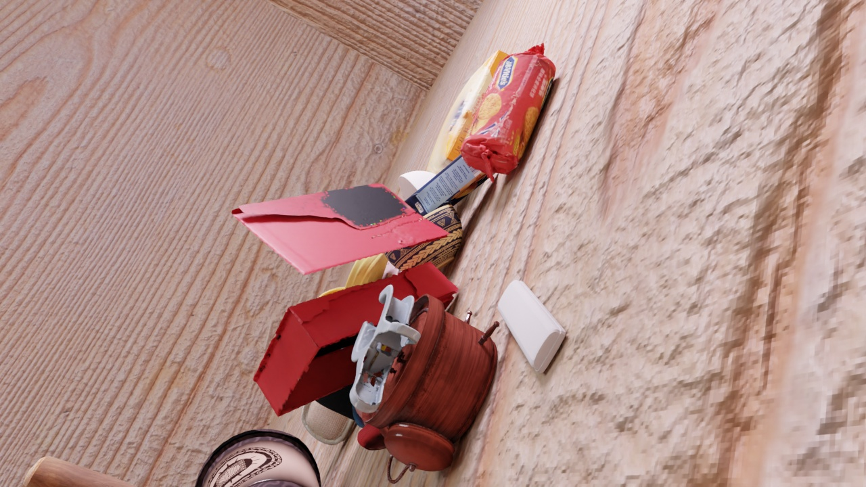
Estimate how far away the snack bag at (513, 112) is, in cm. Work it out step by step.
Opposite edges: (543, 44), (484, 173)
True size ≈ 17.5 cm
Size in pixels = √((543 - 484)² + (173 - 44)²) = 142 px
Focal length ≈ 620 px
Distance = focal length · true size / size in pixels = 620 · 17.5 / 142 = 76.4 cm
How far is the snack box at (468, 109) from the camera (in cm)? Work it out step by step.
Opposite edges: (494, 53), (436, 171)
True size ≈ 20.6 cm
Size in pixels = √((494 - 436)² + (171 - 53)²) = 131 px
Distance = focal length · true size / size in pixels = 620 · 20.6 / 131 = 97.5 cm
